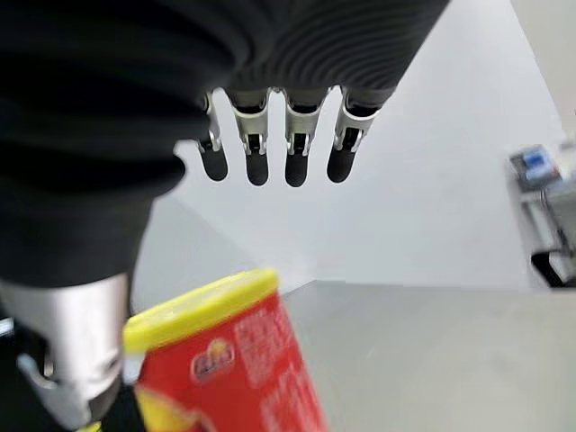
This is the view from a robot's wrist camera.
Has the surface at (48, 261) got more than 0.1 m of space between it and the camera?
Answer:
No
